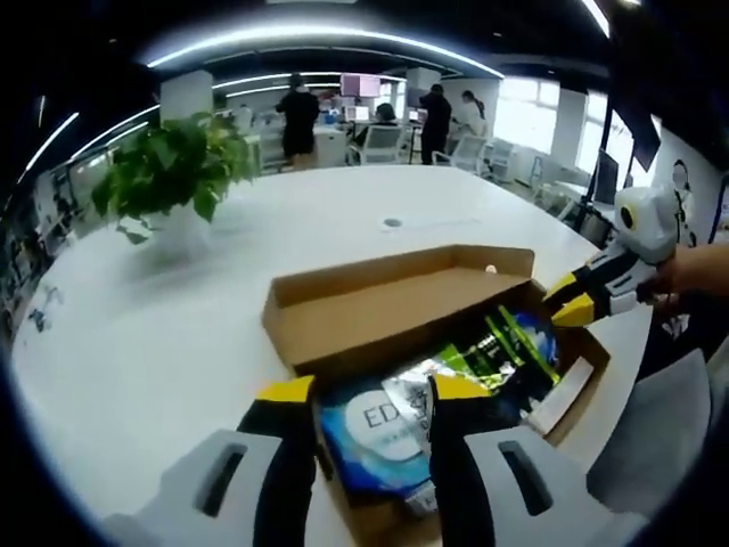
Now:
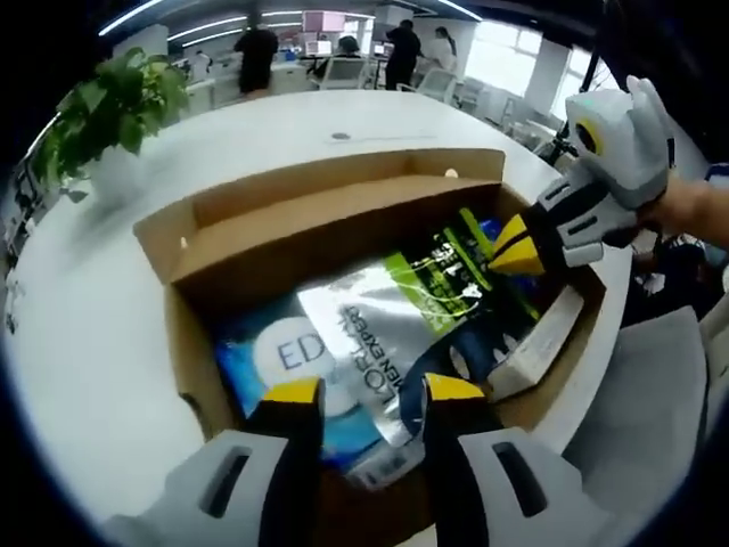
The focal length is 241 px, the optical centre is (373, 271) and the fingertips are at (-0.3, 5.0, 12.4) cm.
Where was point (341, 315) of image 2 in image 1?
[410, 392]
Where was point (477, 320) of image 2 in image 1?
[509, 390]
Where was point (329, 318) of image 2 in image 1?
[402, 394]
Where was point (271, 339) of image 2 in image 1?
[358, 405]
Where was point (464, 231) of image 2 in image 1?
[501, 321]
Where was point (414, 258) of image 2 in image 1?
[462, 347]
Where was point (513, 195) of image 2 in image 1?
[540, 289]
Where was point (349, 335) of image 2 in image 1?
[416, 406]
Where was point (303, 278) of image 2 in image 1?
[382, 363]
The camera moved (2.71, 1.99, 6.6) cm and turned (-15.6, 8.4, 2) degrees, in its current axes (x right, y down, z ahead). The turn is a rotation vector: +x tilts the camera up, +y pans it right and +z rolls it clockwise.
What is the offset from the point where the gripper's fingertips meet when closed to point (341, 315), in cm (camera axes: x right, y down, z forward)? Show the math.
Match in image 1: (410, 392)
Lens distortion: too large to triangulate
Estimated depth ≈ 15.8 cm
Right of the camera = (x − centre x) × depth / focal length = (341 − 373) × 15.8 / 241 = -2.1 cm
Down from the camera = (y − centre y) × depth / focal length = (315 − 271) × 15.8 / 241 = 2.9 cm
Offset = (right, down, depth) − fingertips = (-2.1, 2.9, 15.8) − (-0.3, 5.0, 12.4) = (-1.8, -2.1, 3.4) cm
Between the fingers? no
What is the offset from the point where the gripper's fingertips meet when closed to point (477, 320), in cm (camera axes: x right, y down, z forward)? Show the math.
Match in image 1: (509, 390)
Lens distortion: too large to triangulate
Estimated depth ≈ 15.6 cm
Right of the camera ≈ 7.4 cm
Down from the camera ≈ 3.5 cm
Offset = (right, down, depth) − fingertips = (7.4, 3.5, 15.6) − (-0.3, 5.0, 12.4) = (7.7, -1.5, 3.2) cm
Between the fingers? no
